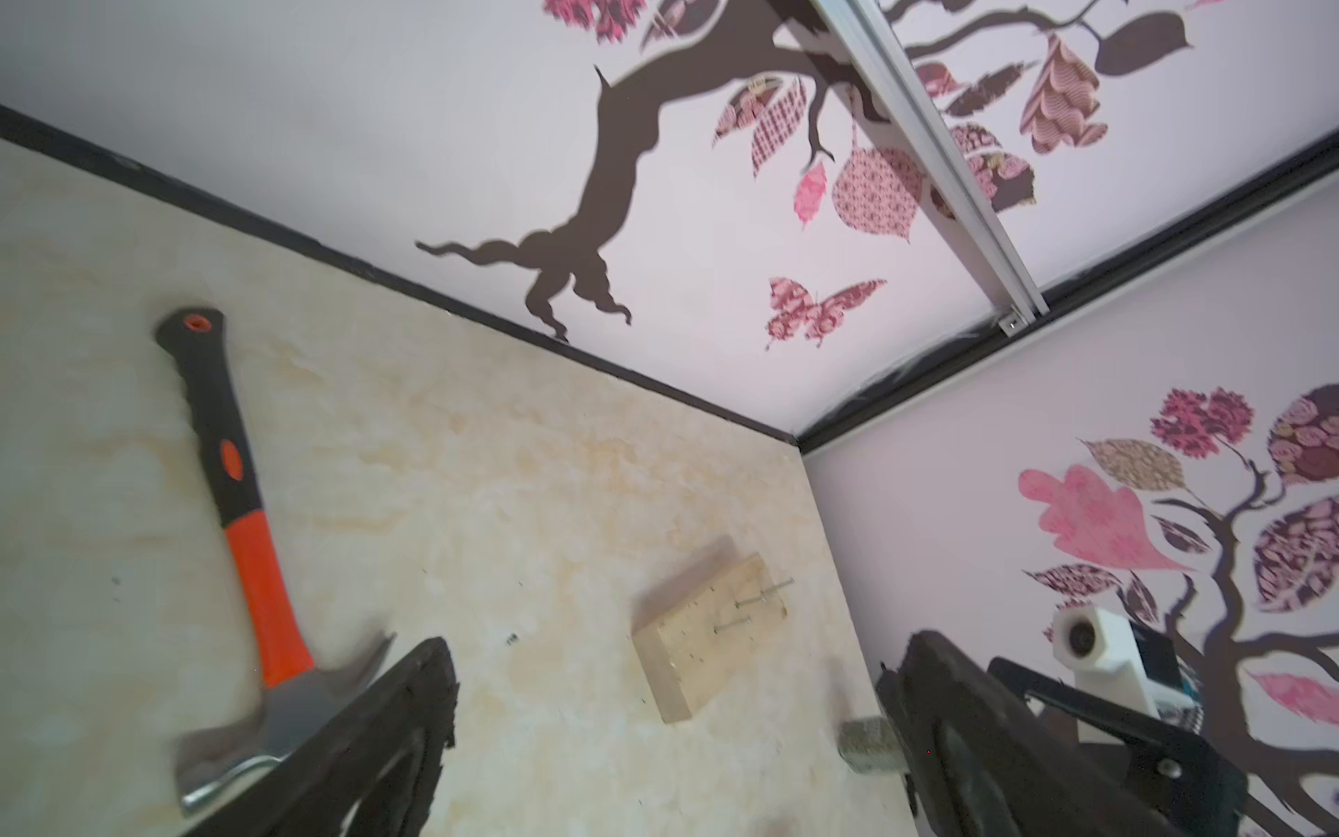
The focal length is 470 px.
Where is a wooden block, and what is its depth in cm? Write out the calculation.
Location: (690, 652)
Endpoints: (683, 599), (735, 671)
Size in the image = √((735 − 683)² + (671 − 599)²) = 89 px
Physical size ≈ 8.7 cm
Distance from the camera = focal length × physical size ÷ size in the image = 470 × 8.7 ÷ 89 = 45.9 cm
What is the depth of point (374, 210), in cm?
43.6
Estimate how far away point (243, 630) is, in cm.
27.6
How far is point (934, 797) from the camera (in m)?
0.085
